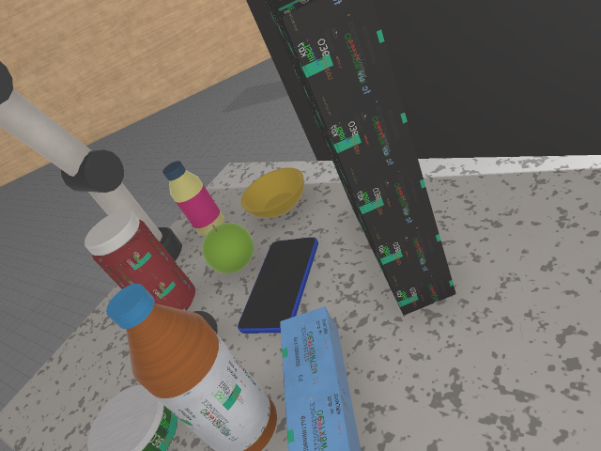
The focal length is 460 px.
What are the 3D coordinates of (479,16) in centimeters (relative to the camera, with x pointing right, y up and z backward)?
(27.6, 32.3, -70.3)

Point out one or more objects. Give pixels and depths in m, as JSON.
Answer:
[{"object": "bottle", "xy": [193, 372], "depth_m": 0.333}, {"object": "jar", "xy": [138, 259], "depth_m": 0.522}, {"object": "bowl", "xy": [273, 193], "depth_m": 0.705}, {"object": "phone", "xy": [279, 286], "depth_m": 0.541}]

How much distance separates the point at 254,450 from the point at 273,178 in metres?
0.408

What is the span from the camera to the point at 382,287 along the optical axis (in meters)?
0.489

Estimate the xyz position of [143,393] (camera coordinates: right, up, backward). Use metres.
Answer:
(-0.159, -0.170, -0.460)

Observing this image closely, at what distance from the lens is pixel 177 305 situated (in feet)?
1.870

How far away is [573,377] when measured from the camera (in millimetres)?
348

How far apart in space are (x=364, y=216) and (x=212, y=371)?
17.0 centimetres

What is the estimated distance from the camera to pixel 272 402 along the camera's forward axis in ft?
1.416

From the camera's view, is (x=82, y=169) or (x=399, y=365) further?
(x=82, y=169)

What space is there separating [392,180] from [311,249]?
228mm

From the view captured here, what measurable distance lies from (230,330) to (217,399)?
0.581ft

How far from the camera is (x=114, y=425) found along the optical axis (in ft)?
1.456

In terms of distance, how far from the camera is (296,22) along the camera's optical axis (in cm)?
28.0

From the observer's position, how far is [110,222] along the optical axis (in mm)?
534

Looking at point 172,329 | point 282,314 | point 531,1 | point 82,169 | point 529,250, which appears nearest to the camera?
point 172,329

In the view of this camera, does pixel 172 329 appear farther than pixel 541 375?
No

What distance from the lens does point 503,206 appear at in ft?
1.664
